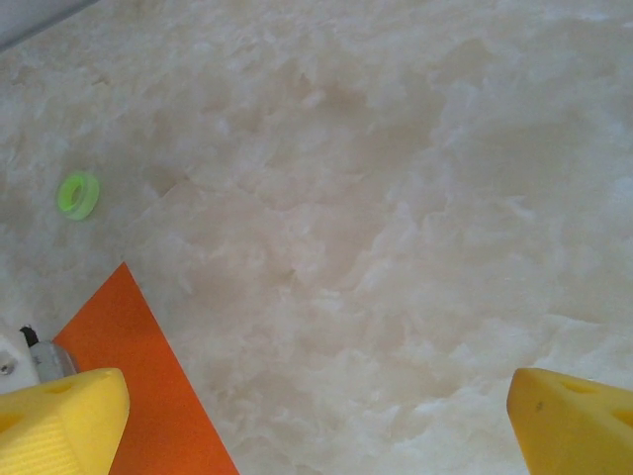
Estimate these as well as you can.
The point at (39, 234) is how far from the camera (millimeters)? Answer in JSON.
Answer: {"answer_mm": 384}
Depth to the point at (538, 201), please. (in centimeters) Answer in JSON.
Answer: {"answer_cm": 21.1}
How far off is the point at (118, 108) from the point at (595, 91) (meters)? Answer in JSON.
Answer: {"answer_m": 0.391}
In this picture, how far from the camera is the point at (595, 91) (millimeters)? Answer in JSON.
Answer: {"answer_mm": 212}
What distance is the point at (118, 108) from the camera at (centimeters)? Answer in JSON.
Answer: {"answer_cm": 38.0}
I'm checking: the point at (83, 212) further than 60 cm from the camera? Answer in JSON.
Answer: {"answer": false}
